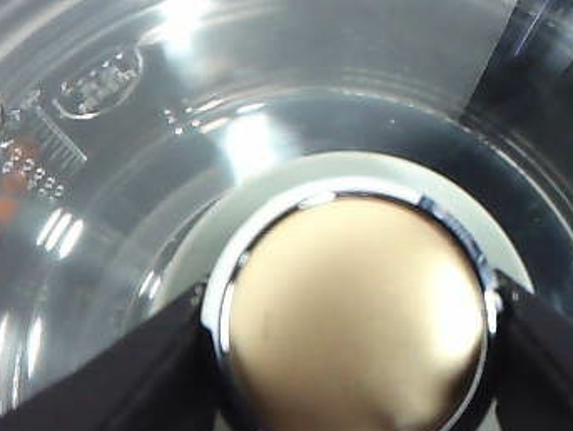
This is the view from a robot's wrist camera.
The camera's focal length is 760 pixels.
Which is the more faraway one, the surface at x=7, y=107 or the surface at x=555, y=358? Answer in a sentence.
Ranking the surface at x=7, y=107 and the surface at x=555, y=358 by depth, the farther comes out as the surface at x=7, y=107.
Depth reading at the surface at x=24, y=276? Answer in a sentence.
The depth at the surface at x=24, y=276 is 20.0 cm.
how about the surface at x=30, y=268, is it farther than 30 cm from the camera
Nope
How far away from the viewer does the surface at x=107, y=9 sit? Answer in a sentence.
From where the picture was taken, the surface at x=107, y=9 is about 19.2 cm away.
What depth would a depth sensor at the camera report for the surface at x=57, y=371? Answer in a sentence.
The range from the camera to the surface at x=57, y=371 is 20.3 cm.
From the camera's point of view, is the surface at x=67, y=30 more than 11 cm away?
Yep
